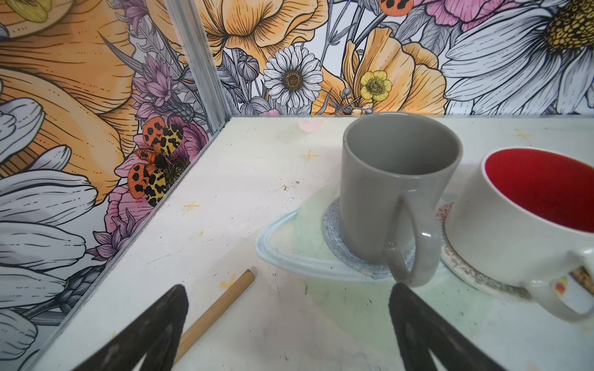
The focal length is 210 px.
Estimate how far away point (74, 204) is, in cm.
26.1
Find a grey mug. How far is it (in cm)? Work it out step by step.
Pixel: (401, 150)
Opposite edges: (377, 264), (409, 114)
Size in pixels = √((409 − 377)² + (264 − 114)²) = 153 px
True size ≈ 13.2 cm
Distance from the camera = focal length × true size ÷ size in pixels = 210 × 13.2 ÷ 153 = 18.1 cm
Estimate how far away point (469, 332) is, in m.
0.168
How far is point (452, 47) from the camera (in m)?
0.350
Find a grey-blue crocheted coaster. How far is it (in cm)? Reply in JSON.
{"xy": [378, 272], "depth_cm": 20.7}
